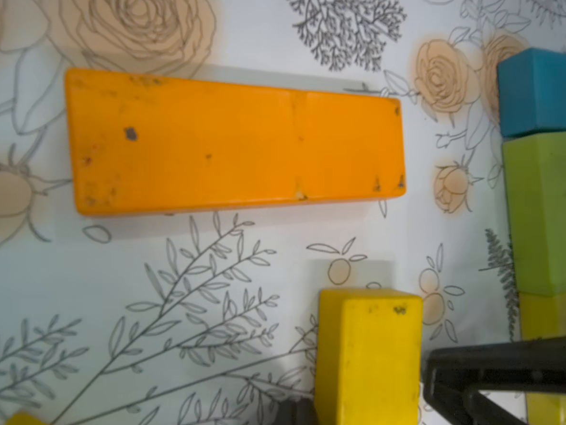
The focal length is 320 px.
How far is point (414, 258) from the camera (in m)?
0.118
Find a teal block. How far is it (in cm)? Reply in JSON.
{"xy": [562, 92], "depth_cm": 13.0}
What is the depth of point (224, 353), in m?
0.091
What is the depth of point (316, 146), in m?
0.088
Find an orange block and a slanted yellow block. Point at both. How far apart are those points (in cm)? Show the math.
Orange block: at (176, 146), depth ≈ 7.4 cm
Slanted yellow block: at (565, 418), depth ≈ 13.1 cm
Offset across the image ≈ 16.4 cm
Depth offset = 13.1 - 7.4 = 5.7 cm
Distance = sqrt(offset across the image^2 + depth offset^2) = sqrt(16.4^2 + 5.7^2) = 17.4 cm
